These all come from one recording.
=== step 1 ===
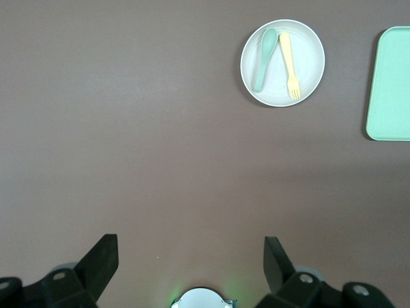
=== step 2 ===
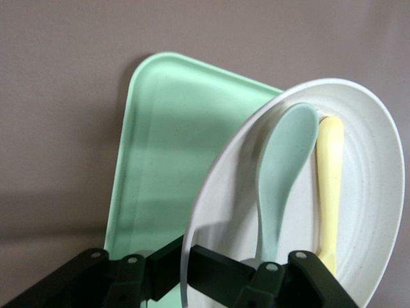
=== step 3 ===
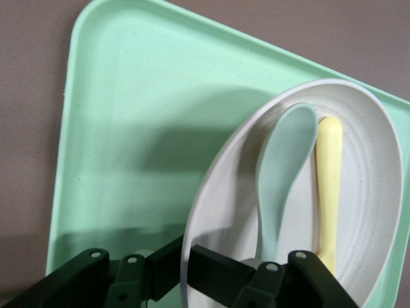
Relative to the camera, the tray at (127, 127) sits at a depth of 14.3 centimeters.
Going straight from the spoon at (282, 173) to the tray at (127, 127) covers 9.4 centimeters.
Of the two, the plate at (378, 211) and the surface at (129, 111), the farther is the plate at (378, 211).
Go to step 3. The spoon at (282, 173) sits 14.7 centimeters from the camera.
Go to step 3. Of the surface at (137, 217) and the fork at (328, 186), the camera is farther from the fork at (328, 186).
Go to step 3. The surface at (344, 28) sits 22.2 centimeters from the camera.
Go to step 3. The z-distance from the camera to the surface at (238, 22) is 17.2 centimeters.
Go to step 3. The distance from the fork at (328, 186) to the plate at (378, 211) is 6.4 centimeters.
